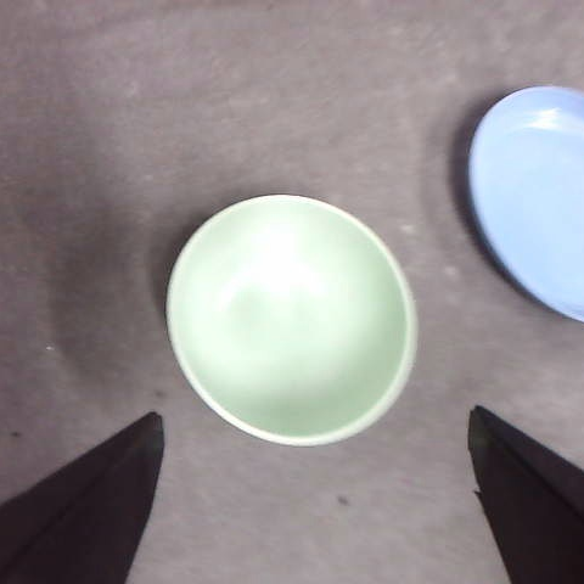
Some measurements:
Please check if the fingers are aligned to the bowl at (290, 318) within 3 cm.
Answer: no
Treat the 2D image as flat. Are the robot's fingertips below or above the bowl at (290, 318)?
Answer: The robot's fingertips appear below the bowl at (290, 318) in the 2D image.
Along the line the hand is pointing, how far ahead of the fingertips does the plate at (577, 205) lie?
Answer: Only counting the approach direction, the plate at (577, 205) is forward of the fingertip plane by 34.1 cm.
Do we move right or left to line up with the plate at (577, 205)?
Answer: With respect to the fingers, the plate at (577, 205) is located on the right.
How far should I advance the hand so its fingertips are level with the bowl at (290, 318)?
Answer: Looking down the gripper's axis, the fingertips are behind the bowl at (290, 318) by 21.2 cm.
